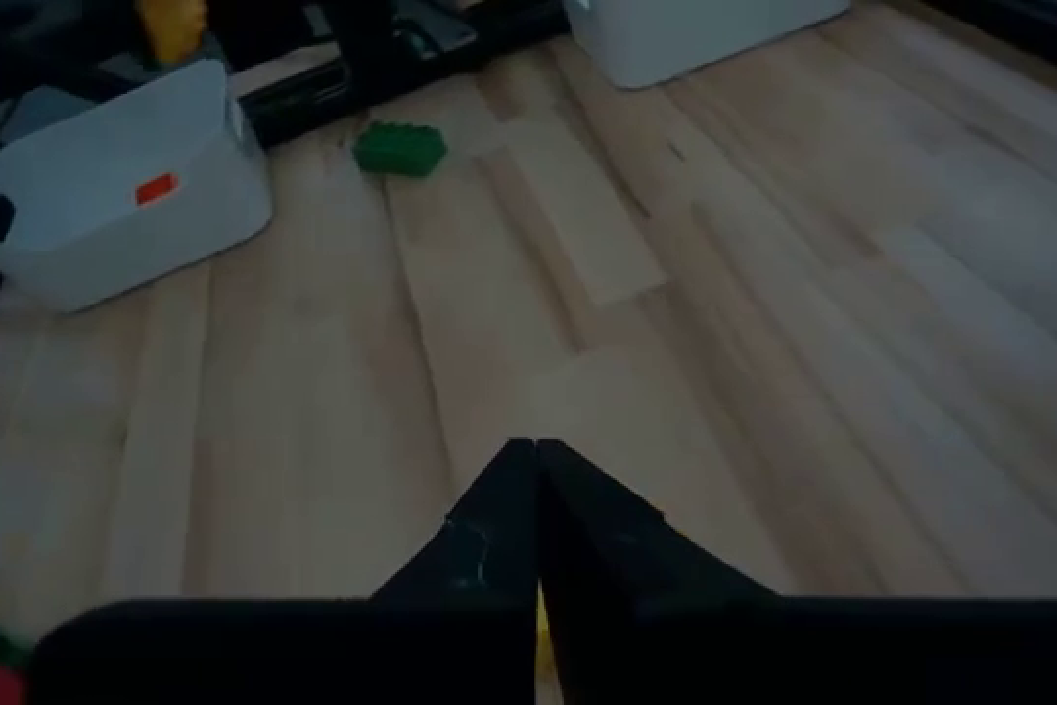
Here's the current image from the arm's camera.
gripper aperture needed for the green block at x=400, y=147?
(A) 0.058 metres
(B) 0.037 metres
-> B
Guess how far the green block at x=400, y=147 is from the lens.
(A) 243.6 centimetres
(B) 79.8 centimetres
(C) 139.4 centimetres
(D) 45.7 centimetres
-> D
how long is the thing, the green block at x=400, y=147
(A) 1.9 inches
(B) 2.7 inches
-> B
